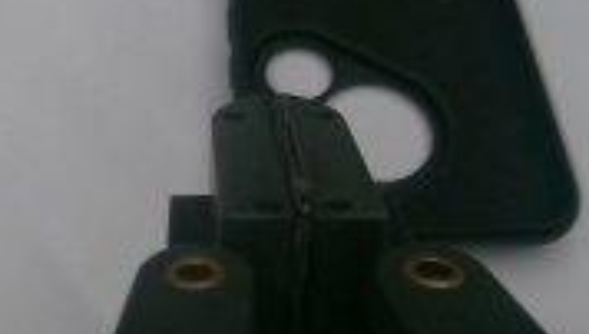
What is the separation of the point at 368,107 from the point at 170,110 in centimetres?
5.2

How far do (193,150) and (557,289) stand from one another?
92 millimetres

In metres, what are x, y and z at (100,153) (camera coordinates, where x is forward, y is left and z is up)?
(0.177, 0.049, 0.003)

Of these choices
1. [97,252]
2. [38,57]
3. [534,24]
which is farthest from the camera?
[534,24]

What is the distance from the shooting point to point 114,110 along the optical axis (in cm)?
18.3

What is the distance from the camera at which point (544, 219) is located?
0.180m

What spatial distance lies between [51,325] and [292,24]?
101 mm

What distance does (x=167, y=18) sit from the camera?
0.650 feet

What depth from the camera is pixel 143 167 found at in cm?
17.7

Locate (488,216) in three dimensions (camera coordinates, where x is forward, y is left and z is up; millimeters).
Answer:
(178, -45, -11)

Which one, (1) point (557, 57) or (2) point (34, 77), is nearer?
(2) point (34, 77)

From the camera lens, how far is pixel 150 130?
18.2 centimetres

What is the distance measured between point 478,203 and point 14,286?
0.111m

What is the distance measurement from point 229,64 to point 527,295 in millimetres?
93

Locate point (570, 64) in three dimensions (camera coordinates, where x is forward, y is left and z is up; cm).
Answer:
(20.7, -7.5, 2.9)

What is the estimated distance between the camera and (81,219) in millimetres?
169

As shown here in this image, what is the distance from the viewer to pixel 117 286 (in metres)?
0.163

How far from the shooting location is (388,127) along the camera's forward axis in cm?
19.1

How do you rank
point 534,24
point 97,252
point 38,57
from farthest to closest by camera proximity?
1. point 534,24
2. point 38,57
3. point 97,252

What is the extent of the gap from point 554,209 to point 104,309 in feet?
0.356

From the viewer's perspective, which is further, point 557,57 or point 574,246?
point 557,57

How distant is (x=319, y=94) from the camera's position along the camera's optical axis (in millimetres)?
192
